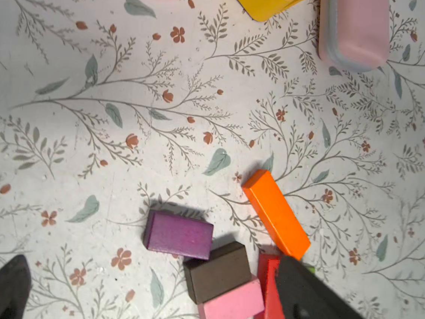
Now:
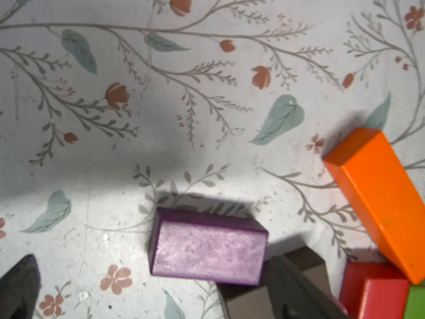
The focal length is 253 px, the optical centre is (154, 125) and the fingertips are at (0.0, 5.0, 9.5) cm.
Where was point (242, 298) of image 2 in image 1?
[199, 268]
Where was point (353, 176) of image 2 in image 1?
[257, 196]
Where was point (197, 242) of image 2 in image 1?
[173, 230]
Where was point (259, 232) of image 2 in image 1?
[208, 225]
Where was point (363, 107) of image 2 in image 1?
[260, 159]
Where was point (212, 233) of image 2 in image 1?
[182, 224]
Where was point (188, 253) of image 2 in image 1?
[169, 236]
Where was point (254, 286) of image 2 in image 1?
[206, 260]
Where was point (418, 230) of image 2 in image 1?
[292, 230]
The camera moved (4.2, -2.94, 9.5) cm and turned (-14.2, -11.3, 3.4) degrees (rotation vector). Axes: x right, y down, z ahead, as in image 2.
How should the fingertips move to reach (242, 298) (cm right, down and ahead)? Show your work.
Match in image 1: (199, 268)
Lens distortion: small
With the camera's turn undone = (199, 268) rotated by (14.2, 11.3, -3.4) degrees = (252, 195)
Parallax in y = 195 - 298 = -103 px
Pixels from centre = 195 - 125 = 70 px
Depth = (focal length * move down - pixels from centre * move ahead) / parallax = (253 * (-2.94) - 70 * 9.5) / (-103) = (-743.82 - 665) / (-103) = -1408.82 / (-103) = 13.7 cm
Right of the camera: about 4.7 cm
Down from the camera: about 8.8 cm
Offset = (right, down, depth) - fingertips = (4.7, 8.8, 13.7) - (0.0, 5.0, 9.5) = (4.7, 3.8, 4.2) cm
Would the fingertips close on that exact spot? no
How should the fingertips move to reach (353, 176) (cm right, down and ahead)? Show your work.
Match in image 1: (257, 196)
Lens distortion: small, but non-square pixels can throw off triangulation
Estimated depth: about 13.3 cm
Right of the camera: about 10.5 cm
Down from the camera: about 2.5 cm
Offset = (right, down, depth) - fingertips = (10.5, 2.5, 13.3) - (0.0, 5.0, 9.5) = (10.5, -2.5, 3.8) cm
Would the fingertips close on that exact spot? no
